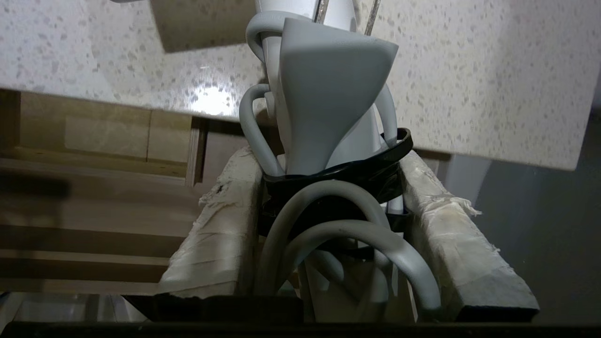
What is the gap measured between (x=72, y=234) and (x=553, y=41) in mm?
885

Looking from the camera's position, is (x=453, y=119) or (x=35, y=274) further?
(x=35, y=274)

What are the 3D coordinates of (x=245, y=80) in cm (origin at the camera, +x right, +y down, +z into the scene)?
(-3.7, -6.0, 20.0)

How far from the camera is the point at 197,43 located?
192mm

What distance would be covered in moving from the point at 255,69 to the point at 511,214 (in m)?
1.071

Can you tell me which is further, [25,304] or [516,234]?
[516,234]

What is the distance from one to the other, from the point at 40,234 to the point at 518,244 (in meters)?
1.336

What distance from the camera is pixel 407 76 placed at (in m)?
0.218

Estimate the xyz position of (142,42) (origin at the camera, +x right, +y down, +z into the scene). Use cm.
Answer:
(-9.9, -7.9, 18.6)

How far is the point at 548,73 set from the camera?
0.237 m

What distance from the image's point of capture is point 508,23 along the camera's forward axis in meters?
0.225

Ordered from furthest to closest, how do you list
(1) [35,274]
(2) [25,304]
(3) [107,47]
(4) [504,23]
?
(2) [25,304] > (1) [35,274] > (4) [504,23] > (3) [107,47]

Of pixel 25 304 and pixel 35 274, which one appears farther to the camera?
pixel 25 304

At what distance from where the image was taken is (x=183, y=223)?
0.761m

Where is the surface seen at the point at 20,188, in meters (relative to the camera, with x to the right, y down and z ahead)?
(-0.637, 0.043, 0.677)

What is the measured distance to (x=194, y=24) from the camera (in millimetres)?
190

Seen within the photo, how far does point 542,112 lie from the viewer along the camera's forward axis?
242 millimetres

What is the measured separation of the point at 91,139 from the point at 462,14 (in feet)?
3.397

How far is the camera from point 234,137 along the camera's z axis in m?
0.751

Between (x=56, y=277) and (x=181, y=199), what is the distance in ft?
0.926

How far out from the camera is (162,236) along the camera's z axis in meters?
0.755

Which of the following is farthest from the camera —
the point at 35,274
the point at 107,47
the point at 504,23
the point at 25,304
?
the point at 25,304

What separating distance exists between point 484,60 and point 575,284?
99.1 cm
